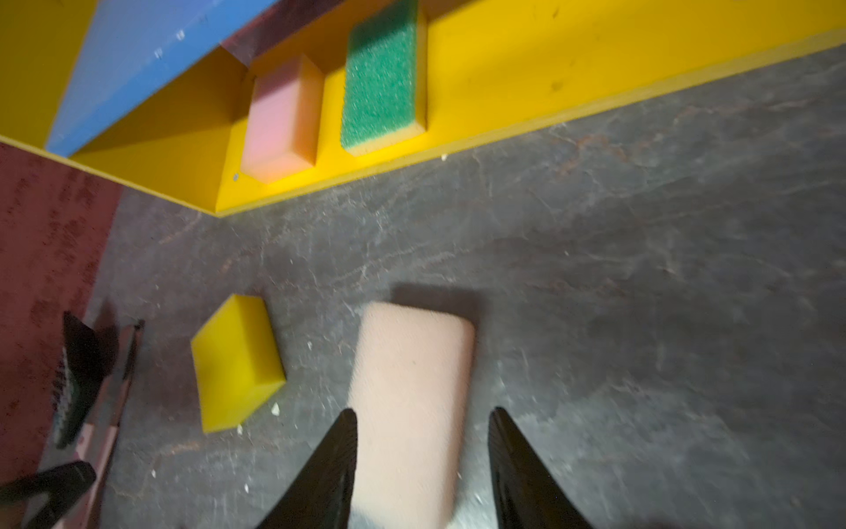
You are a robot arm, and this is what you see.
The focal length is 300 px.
> gap between jaw tips and the white sponge @ (x=415, y=346), in metres?
about 0.080 metres
> Is the tool tip left of the pink sponge @ (x=283, y=124)? Reply YES or NO.
NO
> What is the forward (approach-axis) distance from the jaw tips to the yellow sponge @ (x=233, y=344), in metres?
about 0.132 metres
> How far ahead, along the approach direction, is the green sponge @ (x=383, y=118) from the gripper fingers, in metres?
about 0.181 metres
